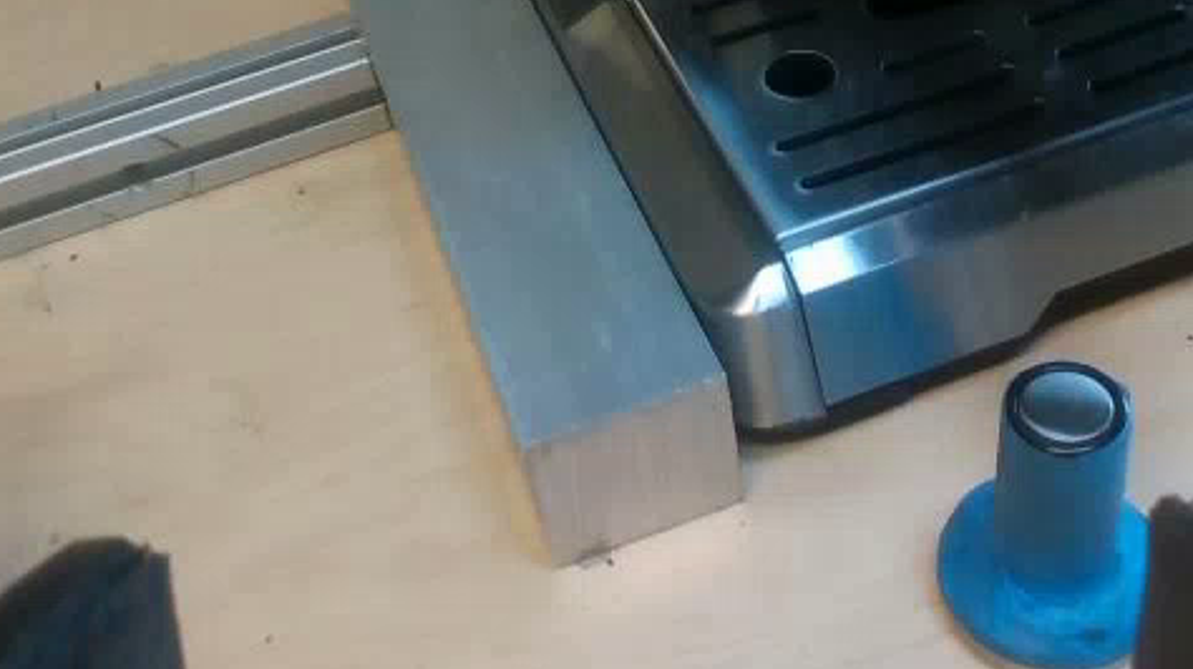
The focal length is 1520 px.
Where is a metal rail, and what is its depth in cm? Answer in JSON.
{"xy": [64, 164], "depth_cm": 48.1}
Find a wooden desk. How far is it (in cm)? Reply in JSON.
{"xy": [290, 479], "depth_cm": 41.1}
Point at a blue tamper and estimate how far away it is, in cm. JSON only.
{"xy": [1053, 529], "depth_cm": 31.7}
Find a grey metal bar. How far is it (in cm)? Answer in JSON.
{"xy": [517, 227], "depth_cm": 39.2}
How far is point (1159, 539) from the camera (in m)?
0.115
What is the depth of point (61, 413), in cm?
43.9
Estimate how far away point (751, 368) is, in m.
0.368
